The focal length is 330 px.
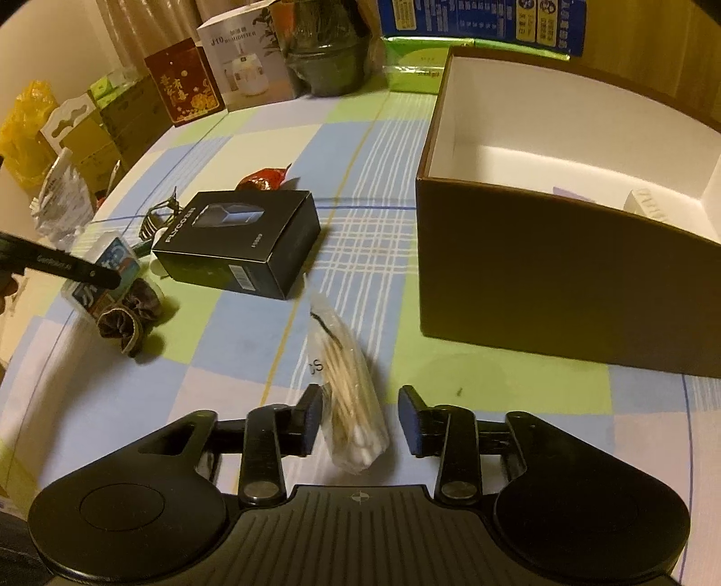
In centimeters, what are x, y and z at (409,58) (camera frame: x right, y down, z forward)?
(7.1, -35.4, 37.1)

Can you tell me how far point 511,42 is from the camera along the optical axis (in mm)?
299

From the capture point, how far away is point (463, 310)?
17.7cm

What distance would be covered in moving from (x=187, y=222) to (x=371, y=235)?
6.24 inches

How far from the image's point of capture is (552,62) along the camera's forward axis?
21.0cm

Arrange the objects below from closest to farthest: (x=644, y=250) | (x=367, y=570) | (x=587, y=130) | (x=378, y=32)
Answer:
(x=367, y=570), (x=644, y=250), (x=587, y=130), (x=378, y=32)

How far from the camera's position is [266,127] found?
424 mm

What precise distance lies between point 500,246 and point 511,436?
0.271ft

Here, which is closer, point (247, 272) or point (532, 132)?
point (247, 272)

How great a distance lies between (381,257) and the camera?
25.6 centimetres

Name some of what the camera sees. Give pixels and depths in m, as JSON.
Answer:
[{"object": "open box", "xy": [563, 288], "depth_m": 0.137}, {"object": "white carton", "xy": [245, 62], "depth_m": 0.409}]

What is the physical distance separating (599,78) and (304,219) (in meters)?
0.314

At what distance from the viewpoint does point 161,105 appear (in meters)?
1.042

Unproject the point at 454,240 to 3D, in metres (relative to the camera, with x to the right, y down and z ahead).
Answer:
(0.040, -0.030, 0.136)

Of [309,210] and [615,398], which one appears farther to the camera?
[309,210]

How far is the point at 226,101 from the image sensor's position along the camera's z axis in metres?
0.476

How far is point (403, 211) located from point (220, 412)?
215 millimetres

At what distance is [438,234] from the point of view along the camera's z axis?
0.447 feet
